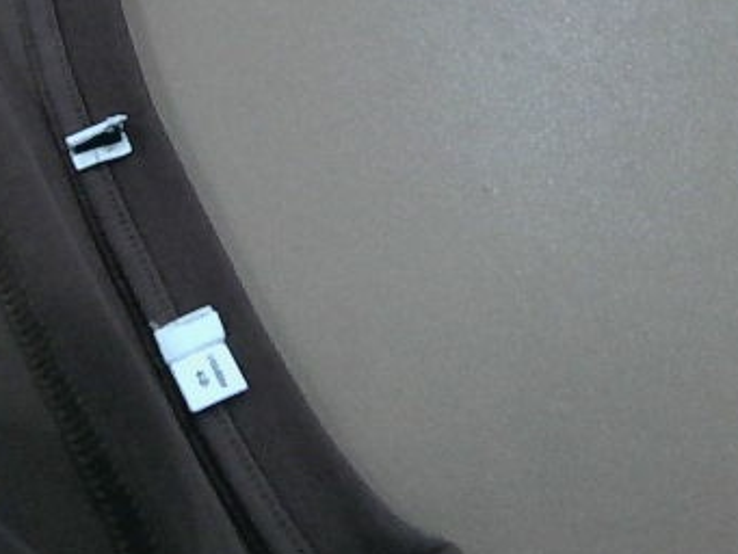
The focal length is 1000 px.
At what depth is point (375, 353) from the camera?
0.659ft

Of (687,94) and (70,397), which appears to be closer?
(70,397)

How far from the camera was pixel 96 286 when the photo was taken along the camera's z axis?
203mm

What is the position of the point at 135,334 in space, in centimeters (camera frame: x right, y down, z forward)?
(-4.8, 1.2, 20.2)

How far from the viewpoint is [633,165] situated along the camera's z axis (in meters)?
0.214

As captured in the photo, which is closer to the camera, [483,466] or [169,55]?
[483,466]

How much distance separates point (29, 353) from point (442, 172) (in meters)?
0.094

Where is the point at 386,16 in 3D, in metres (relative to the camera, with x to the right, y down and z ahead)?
(0.004, -0.059, 0.226)

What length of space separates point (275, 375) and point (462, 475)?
1.56 inches

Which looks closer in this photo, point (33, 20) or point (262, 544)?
point (262, 544)

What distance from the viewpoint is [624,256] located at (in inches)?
8.15

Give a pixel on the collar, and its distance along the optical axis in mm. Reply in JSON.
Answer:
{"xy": [247, 472], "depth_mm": 192}

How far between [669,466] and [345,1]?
119 mm

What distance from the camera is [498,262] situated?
207 millimetres

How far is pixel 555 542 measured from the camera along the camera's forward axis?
0.623 feet

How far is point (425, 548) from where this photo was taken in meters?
0.188

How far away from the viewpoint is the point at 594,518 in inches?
7.53

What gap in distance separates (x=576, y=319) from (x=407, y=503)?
0.049 meters
